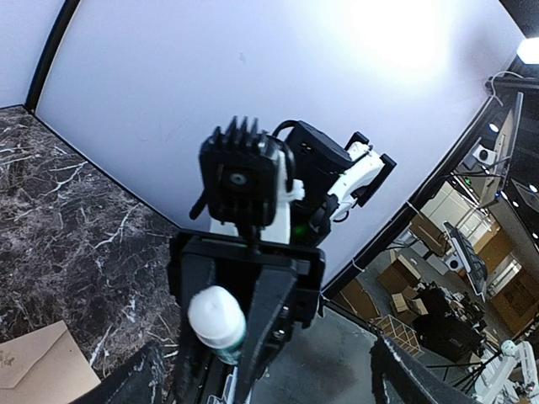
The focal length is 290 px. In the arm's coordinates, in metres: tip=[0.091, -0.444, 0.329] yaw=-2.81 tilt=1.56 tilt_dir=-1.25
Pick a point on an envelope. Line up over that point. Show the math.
Envelope: pixel (45, 369)
Going straight down, the gripper lands: below the image
Offset right in the image ≈ -0.108 m
Offset up in the image ≈ 0.072 m
Image right, in the arm's axes = (cos(yaw), sin(yaw)) = (cos(-2.81), sin(-2.81)) = (-0.946, -0.326)
Image up, in the arm's axes = (-sin(yaw), cos(yaw)) = (0.326, -0.946)
Move = offset right × image right + offset up × image up = -0.108 × (-0.946, -0.326) + 0.072 × (0.326, -0.946) = (0.126, -0.033) m
Target = tip + move = (0.091, -0.444) + (0.126, -0.033) = (0.217, -0.477) m
Length of the move = √(0.126² + (-0.033)²) = 0.130 m
Lined up to begin with (within 0.02 m)? 0.130 ≥ 0.02, so no
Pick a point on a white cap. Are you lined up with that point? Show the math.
White cap: pixel (216, 316)
Going straight down, the gripper lands: below the image
Offset right in the image ≈ -0.019 m
Offset up in the image ≈ 0.017 m
Image right, in the arm's axes = (cos(yaw), sin(yaw)) = (cos(-2.81), sin(-2.81)) = (-0.946, -0.326)
Image up, in the arm's axes = (-sin(yaw), cos(yaw)) = (0.326, -0.946)
Move = offset right × image right + offset up × image up = -0.019 × (-0.946, -0.326) + 0.017 × (0.326, -0.946) = (0.024, -0.010) m
Target = tip + move = (0.091, -0.444) + (0.024, -0.010) = (0.115, -0.454) m
Length of the move = √(0.024² + (-0.010)²) = 0.026 m
Lined up (within 0.02 m)? 0.026 ≥ 0.02, so no
